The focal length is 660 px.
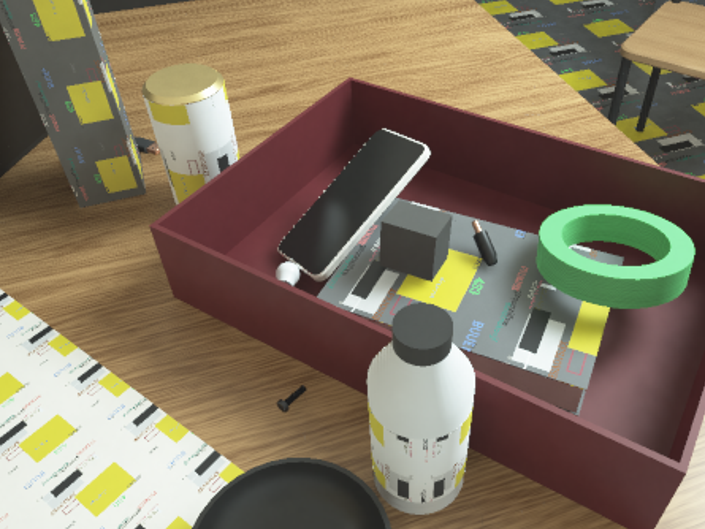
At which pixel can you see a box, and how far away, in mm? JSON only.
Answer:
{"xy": [68, 75], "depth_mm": 548}

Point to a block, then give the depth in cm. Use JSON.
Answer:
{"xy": [415, 239], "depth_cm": 46.8}

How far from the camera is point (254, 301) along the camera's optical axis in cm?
46.7

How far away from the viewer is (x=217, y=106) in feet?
1.796

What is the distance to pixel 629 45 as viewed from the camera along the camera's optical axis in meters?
1.779

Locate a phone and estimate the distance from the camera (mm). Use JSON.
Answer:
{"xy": [352, 203], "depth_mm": 536}

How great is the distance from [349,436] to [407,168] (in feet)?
0.706

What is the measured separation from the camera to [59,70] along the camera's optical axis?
543mm

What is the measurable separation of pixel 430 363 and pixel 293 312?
151 millimetres

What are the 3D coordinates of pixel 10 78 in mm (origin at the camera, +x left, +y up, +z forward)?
(316, 172, 627)

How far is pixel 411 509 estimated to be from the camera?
390 millimetres

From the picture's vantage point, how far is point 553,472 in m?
0.386

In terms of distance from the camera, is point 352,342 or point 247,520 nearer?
point 247,520

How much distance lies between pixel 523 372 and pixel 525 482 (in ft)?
0.227

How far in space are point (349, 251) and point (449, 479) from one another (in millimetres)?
204

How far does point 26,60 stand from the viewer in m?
0.531

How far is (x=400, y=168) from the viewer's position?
52.9 centimetres

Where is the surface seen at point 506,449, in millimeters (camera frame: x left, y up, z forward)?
(-95, -113, 399)
